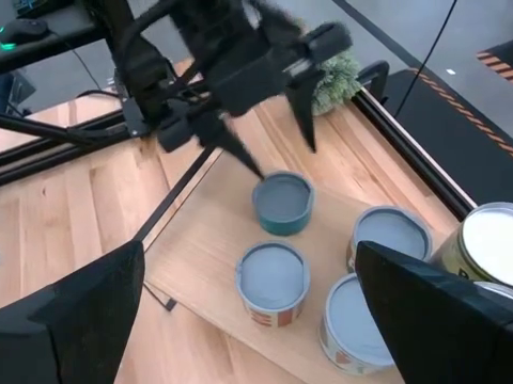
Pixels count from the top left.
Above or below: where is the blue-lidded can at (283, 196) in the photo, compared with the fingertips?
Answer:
Above
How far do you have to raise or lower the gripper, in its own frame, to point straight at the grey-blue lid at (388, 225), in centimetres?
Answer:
Down by 8.1 centimeters
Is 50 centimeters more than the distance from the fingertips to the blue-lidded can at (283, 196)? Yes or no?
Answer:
Yes
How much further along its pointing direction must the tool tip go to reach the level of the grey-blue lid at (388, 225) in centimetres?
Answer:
18.6 centimeters
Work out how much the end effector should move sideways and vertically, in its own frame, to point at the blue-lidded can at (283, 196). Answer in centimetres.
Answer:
Right by 5.3 centimeters; down by 7.8 centimeters
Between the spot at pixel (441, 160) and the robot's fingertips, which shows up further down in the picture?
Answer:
The robot's fingertips
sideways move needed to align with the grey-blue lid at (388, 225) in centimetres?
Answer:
Right by 13.8 centimeters
